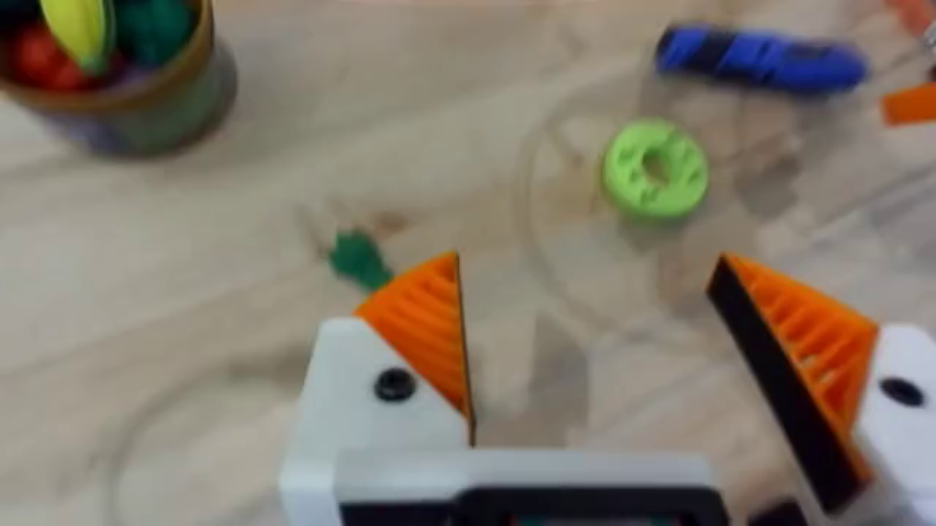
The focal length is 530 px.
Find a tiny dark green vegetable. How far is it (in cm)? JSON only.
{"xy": [359, 262], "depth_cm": 38.5}
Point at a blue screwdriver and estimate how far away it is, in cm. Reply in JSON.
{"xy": [761, 59], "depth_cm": 48.2}
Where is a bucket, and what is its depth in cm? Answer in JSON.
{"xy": [132, 88], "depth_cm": 30.6}
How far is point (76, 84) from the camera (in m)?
0.343
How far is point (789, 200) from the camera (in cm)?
50.5
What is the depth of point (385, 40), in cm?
46.8
